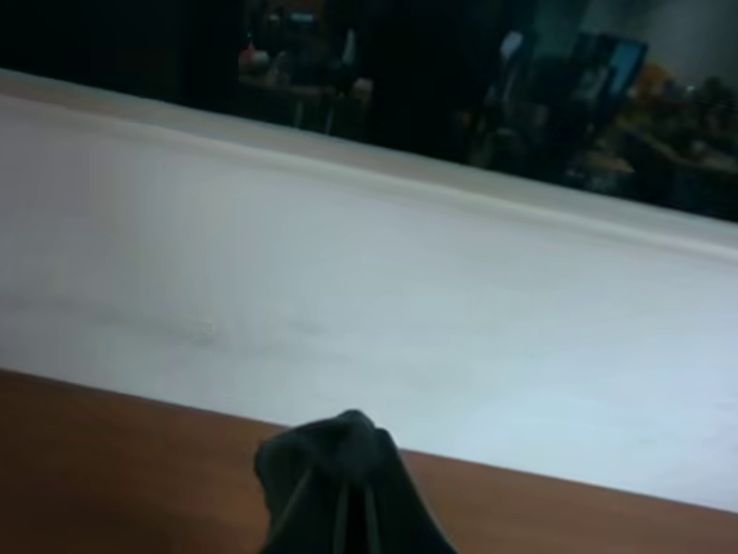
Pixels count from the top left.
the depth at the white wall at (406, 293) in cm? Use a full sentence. In this image, the depth of the white wall at (406, 293) is roughly 56.3 centimeters.
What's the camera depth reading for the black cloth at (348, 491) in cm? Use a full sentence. The camera sees the black cloth at (348, 491) at a depth of 7.0 centimeters.
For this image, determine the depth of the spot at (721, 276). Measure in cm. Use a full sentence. In this image, the depth of the spot at (721, 276) is roughly 52.5 centimeters.
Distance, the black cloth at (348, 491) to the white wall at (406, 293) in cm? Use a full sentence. The segment joining the black cloth at (348, 491) and the white wall at (406, 293) has a length of 49.5 centimeters.
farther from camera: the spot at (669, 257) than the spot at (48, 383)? No.
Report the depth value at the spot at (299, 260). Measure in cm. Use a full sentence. Measured from the camera, the spot at (299, 260) is 55.2 centimeters away.
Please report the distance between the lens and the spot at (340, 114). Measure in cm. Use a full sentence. The spot at (340, 114) is at a depth of 54.6 centimeters.
